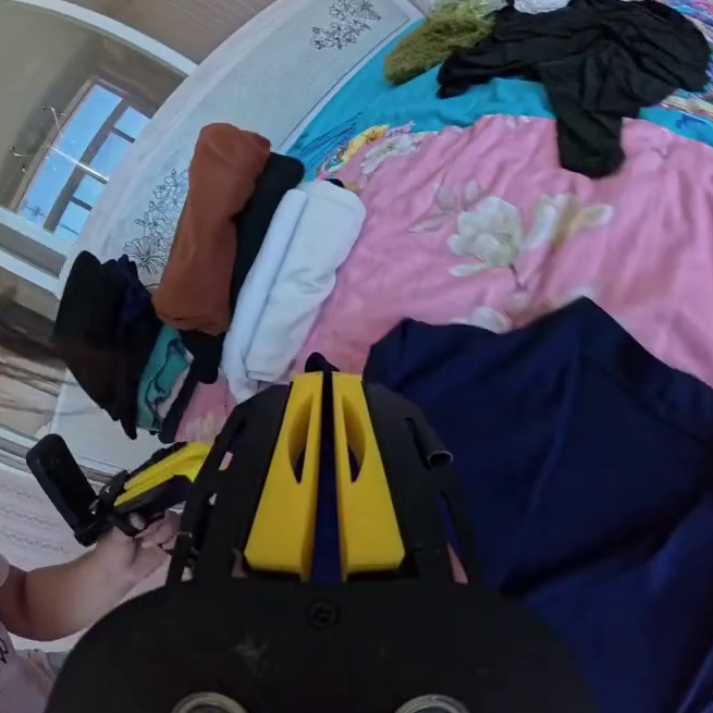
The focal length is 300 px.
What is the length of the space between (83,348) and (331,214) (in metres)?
0.521

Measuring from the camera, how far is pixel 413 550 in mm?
59

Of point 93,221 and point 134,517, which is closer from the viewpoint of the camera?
point 134,517

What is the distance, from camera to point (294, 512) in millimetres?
65

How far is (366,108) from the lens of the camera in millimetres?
695

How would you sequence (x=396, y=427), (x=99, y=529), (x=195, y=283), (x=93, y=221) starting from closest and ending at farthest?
1. (x=396, y=427)
2. (x=99, y=529)
3. (x=195, y=283)
4. (x=93, y=221)

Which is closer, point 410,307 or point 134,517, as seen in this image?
point 134,517

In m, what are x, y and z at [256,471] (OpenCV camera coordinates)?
(-0.026, 0.030, 0.073)

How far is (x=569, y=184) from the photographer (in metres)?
0.225

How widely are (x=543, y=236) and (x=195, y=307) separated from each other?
374mm

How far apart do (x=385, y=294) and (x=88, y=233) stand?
103.6 centimetres

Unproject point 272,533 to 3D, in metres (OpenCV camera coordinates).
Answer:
(-0.018, 0.040, 0.060)

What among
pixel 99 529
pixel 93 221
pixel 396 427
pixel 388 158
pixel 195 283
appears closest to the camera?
pixel 396 427

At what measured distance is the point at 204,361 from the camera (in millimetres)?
412

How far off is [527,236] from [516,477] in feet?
0.666

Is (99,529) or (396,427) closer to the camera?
(396,427)

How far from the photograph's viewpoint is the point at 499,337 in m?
0.220

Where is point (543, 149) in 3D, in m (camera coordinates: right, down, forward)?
(0.211, -0.228, 0.260)

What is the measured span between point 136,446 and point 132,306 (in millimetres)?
1149

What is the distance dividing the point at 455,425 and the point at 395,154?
1.488ft

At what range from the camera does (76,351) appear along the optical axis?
1.481ft

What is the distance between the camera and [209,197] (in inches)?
11.54

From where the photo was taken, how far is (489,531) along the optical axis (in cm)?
17.8
